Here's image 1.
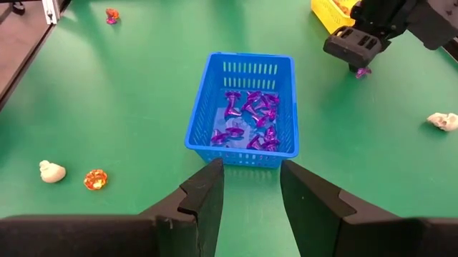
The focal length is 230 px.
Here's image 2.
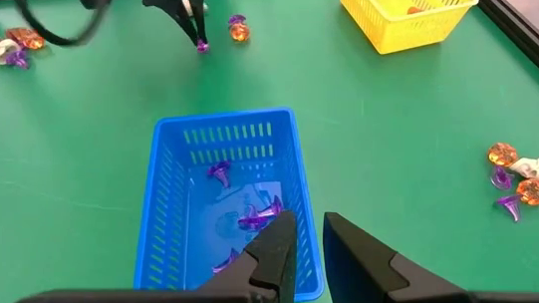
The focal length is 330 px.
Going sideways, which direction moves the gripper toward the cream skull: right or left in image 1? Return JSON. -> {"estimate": "left"}
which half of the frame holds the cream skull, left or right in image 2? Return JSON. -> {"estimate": "right"}
